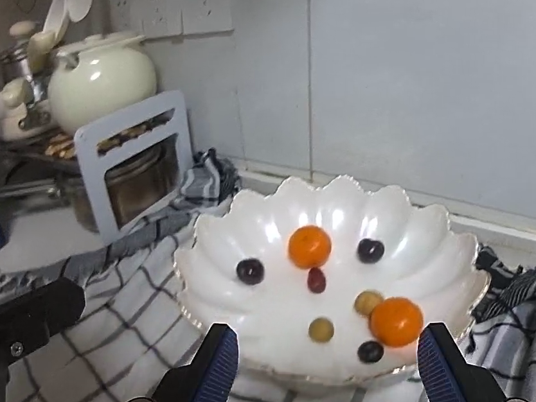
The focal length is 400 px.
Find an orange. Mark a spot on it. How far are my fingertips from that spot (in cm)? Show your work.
Where the fingertips would meet: pixel (331, 332), depth ≈ 12.9 cm
Orange: pixel (394, 322), depth ≈ 31.9 cm
Forward = object depth − fingertip depth = 31.9 − 12.9 = 19.0 cm
Right of the fingertips ≈ 5.4 cm
Down from the fingertips ≈ 4.6 cm
Straight-line distance = √(forward² + right² + down²) = √(19.0² + 5.4² + 4.6²) = 20.3 cm
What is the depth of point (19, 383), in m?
0.267
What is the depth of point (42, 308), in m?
0.105
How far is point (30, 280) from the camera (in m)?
0.380
